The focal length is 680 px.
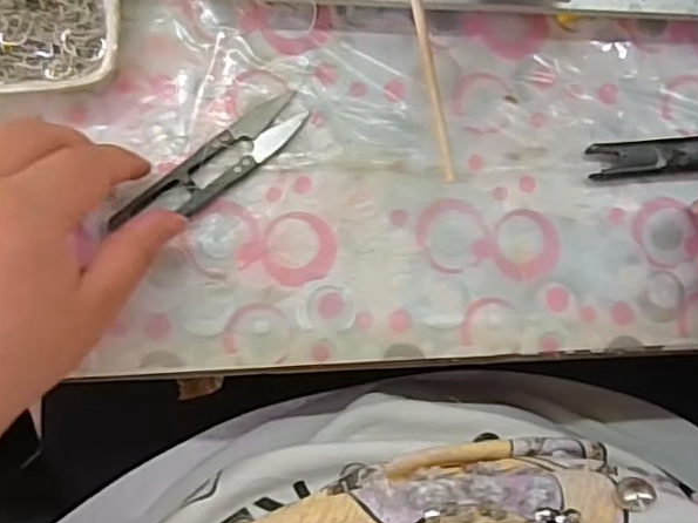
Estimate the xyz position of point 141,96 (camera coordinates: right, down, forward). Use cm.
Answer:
(-9.2, -7.5, 32.3)

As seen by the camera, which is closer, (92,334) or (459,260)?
(92,334)

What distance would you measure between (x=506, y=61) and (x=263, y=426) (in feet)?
0.751

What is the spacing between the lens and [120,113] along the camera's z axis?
0.322 meters

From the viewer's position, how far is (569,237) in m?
0.318

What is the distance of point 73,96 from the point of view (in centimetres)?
32.1

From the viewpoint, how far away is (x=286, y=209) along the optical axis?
0.319 meters

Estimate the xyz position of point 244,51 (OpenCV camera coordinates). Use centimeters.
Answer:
(-4.7, -9.9, 32.7)

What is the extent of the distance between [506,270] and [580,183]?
0.058m

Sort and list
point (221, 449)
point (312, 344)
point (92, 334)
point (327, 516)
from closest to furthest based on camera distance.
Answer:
point (327, 516) → point (92, 334) → point (312, 344) → point (221, 449)

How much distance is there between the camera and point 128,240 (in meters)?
0.278

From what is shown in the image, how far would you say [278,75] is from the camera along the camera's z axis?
32.6 centimetres

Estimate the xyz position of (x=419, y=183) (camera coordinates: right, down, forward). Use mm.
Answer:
(35, -37, 319)

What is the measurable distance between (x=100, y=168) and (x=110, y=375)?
92mm

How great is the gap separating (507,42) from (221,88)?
140mm

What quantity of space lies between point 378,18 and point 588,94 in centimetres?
11.0

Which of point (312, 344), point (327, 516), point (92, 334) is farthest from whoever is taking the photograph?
point (312, 344)

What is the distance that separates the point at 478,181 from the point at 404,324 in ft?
0.254

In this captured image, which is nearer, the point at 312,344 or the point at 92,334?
the point at 92,334

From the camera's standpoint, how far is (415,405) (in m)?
0.326

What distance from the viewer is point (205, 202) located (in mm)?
317

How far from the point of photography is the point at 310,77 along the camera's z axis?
0.326m

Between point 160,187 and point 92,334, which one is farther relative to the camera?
point 160,187
